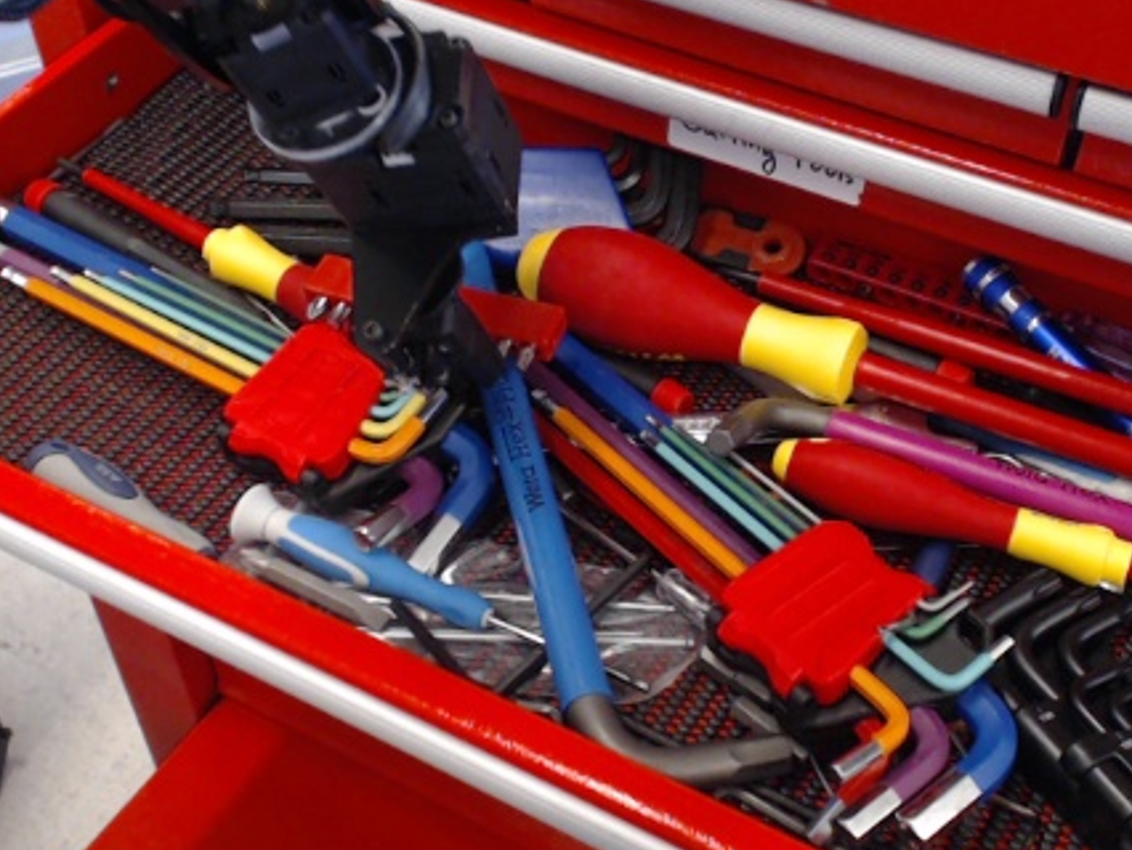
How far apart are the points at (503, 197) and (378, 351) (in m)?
0.05
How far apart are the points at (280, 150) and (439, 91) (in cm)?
4.1
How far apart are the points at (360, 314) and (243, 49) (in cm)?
8.3
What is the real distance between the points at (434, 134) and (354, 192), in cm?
3.7
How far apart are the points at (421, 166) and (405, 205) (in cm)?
2.0
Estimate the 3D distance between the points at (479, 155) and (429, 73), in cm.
2.3
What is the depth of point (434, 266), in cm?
42.1
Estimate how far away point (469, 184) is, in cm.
40.6
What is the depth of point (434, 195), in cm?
41.2
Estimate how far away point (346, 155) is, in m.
0.39
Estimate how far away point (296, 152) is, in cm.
38.8
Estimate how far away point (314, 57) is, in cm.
36.9
